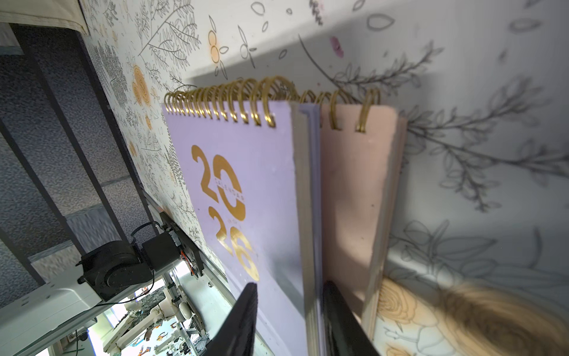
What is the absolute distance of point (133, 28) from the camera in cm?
21.1

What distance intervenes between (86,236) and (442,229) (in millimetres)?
810

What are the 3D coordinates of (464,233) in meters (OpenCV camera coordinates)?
(0.061, 0.017, 0.068)

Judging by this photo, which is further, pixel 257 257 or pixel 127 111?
pixel 127 111

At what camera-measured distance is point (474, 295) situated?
7.2 centimetres

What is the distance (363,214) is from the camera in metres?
0.072

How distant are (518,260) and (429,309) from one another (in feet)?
0.134

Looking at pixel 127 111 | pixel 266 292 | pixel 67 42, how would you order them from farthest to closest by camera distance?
pixel 67 42
pixel 127 111
pixel 266 292

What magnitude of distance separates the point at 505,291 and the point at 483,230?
21 mm

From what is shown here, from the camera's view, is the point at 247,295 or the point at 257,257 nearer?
the point at 247,295

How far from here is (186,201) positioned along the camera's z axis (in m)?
0.307

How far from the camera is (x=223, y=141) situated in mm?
94

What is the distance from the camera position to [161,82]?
0.681 ft

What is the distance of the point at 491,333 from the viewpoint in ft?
0.239

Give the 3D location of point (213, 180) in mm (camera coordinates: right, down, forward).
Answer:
(-45, 1, 121)

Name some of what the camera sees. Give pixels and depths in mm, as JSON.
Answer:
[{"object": "lilac cover", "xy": [246, 184], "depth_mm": 92}, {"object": "pink cover", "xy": [354, 200], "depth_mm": 72}]

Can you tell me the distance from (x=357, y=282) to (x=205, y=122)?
100 millimetres

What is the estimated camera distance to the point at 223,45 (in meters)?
0.120
